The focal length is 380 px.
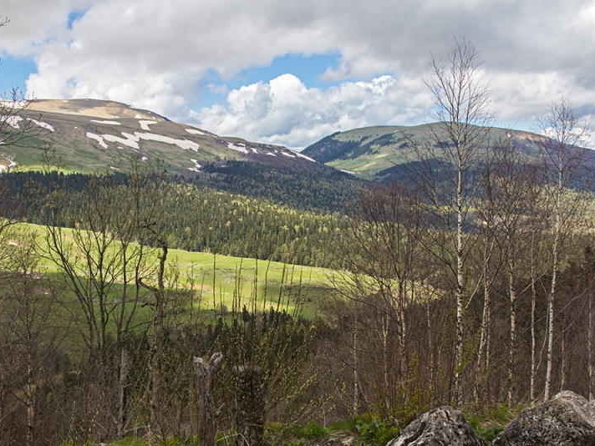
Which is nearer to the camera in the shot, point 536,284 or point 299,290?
point 299,290

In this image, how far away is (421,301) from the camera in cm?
1171

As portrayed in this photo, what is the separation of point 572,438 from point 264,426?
4.12 m

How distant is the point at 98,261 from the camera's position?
598 inches

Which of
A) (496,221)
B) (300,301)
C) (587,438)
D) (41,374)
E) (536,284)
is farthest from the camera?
(536,284)

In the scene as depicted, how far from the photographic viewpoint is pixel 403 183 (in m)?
13.6

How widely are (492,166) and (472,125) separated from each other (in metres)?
1.62

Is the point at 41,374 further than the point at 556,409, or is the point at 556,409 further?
the point at 41,374

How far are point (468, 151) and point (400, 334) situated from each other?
212 inches

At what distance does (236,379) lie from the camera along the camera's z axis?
536 cm

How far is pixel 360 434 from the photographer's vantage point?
720 cm

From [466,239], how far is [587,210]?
7407 millimetres

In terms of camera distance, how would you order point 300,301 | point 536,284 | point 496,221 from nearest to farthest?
point 300,301 < point 496,221 < point 536,284

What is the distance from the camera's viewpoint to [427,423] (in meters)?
4.95

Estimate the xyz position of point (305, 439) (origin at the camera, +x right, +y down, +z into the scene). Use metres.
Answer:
(0.15, 4.18, 7.30)

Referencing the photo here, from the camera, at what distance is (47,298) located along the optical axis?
17.3 m

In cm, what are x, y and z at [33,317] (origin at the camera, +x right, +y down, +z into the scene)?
(-1102, 397, 1542)

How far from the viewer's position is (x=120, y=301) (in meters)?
14.0

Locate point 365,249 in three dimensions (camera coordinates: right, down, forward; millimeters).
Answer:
(2185, 849, 12258)

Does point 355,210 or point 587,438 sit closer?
point 587,438

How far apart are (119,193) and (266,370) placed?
42.0 feet

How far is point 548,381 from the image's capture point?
12443 millimetres

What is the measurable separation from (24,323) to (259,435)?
12004 millimetres
